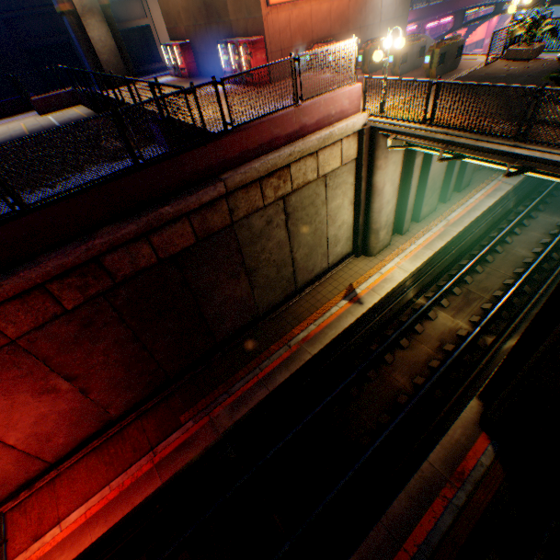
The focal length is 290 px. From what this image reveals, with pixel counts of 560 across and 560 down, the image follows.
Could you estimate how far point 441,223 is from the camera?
15.3 m

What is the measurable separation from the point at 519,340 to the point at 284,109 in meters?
8.61

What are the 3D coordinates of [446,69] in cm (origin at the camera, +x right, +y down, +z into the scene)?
(716, -907, 1257)

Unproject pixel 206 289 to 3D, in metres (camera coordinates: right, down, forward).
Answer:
(-2.41, 0.29, 9.66)

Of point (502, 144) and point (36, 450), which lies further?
point (36, 450)

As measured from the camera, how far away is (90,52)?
68.9ft

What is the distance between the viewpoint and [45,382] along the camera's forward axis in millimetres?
7722

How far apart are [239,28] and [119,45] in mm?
11940

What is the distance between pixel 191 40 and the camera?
20.0 meters

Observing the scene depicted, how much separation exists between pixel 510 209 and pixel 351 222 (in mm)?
11785

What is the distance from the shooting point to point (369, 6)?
17729mm

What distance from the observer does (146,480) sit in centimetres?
871

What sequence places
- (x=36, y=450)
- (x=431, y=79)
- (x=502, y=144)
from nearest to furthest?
(x=502, y=144) → (x=36, y=450) → (x=431, y=79)

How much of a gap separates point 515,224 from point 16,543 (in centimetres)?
2420

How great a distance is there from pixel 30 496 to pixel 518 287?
64.2 ft

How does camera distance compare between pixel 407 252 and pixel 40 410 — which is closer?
pixel 40 410

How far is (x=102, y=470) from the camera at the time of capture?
9.10m

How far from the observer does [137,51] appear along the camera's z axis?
110 feet

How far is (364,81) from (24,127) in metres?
19.2

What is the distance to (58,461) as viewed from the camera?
9.22 metres

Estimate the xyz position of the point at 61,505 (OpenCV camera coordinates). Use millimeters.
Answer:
(-6335, 6513, 8580)

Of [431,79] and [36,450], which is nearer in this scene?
[36,450]

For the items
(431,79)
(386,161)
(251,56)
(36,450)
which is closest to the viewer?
(36,450)
